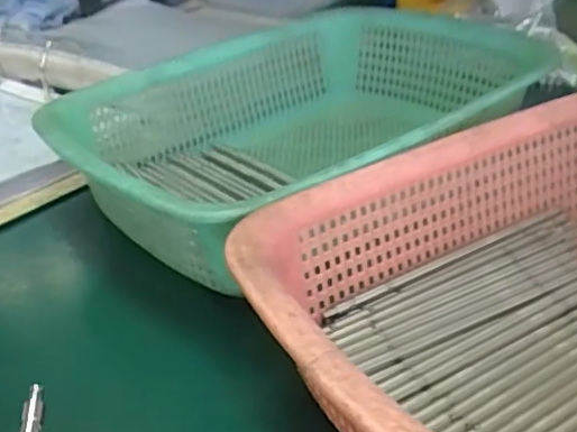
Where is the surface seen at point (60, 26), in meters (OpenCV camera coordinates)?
(-0.285, -0.237, 0.840)

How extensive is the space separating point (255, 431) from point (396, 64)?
0.339 meters

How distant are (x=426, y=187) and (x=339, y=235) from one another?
0.053 m

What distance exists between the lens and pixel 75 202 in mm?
482

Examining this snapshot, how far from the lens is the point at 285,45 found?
21.21 inches

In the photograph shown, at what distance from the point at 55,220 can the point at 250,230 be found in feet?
0.751

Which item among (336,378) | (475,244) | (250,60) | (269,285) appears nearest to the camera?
(336,378)

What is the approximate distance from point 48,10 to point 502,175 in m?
0.709

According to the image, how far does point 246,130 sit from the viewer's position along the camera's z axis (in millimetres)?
524

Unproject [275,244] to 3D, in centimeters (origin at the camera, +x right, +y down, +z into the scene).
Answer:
(-0.6, 1.2, 29.0)

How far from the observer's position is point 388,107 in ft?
1.811

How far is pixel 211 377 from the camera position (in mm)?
321

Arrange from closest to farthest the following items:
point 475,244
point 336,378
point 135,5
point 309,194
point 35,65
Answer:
1. point 336,378
2. point 309,194
3. point 475,244
4. point 35,65
5. point 135,5

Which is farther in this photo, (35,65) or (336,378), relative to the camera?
(35,65)

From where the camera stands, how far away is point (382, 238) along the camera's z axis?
33.2cm

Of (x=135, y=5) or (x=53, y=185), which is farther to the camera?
(x=135, y=5)

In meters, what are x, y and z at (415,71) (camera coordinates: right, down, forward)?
(0.098, -0.111, 0.528)

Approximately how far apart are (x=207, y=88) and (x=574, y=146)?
26.3 cm

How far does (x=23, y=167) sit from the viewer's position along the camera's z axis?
479 millimetres

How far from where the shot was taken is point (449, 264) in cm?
35.1

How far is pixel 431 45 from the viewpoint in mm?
510

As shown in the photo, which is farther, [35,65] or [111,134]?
[35,65]
